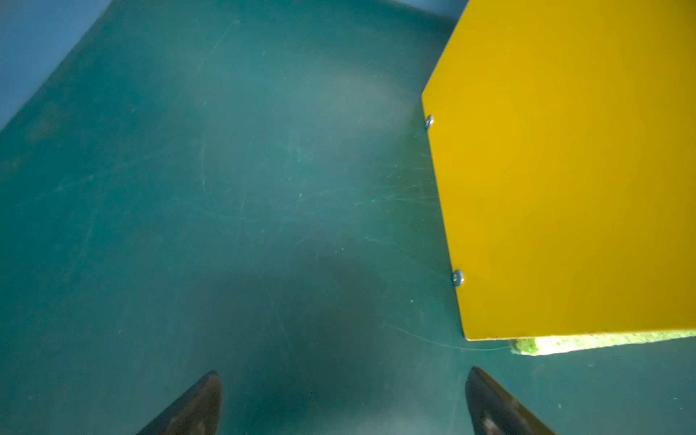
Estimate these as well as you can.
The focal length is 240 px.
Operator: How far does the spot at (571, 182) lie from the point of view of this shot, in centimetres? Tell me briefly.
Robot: The spot at (571, 182) sits 9.3 centimetres from the camera.
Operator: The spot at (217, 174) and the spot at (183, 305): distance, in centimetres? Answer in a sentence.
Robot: The spot at (217, 174) and the spot at (183, 305) are 7.7 centimetres apart.
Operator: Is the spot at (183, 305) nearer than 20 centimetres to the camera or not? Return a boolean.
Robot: true
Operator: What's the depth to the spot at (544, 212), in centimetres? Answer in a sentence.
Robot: The spot at (544, 212) has a depth from the camera of 10.4 centimetres.
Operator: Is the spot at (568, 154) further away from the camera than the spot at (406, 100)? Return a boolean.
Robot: false
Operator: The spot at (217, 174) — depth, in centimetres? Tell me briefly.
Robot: The depth of the spot at (217, 174) is 15.9 centimetres.
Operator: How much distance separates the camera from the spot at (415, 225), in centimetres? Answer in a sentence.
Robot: The spot at (415, 225) has a depth from the camera of 17.4 centimetres.
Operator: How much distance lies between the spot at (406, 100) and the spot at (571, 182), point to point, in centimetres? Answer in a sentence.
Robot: The vector from the spot at (406, 100) to the spot at (571, 182) has a length of 15.6 centimetres.
